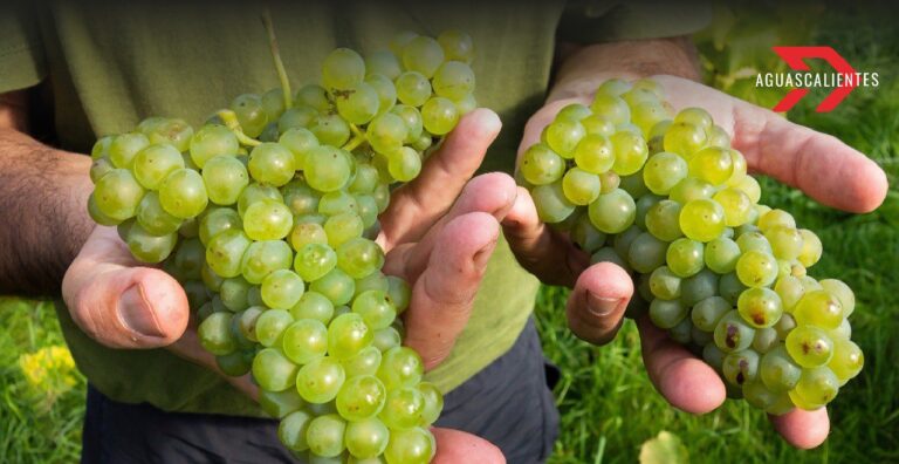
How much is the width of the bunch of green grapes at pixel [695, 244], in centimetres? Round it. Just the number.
7
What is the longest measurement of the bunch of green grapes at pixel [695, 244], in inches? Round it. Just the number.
6
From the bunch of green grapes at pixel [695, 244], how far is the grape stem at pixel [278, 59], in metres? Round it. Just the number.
0.17
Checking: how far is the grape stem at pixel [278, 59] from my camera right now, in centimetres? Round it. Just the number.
57
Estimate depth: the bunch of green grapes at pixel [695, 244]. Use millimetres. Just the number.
579
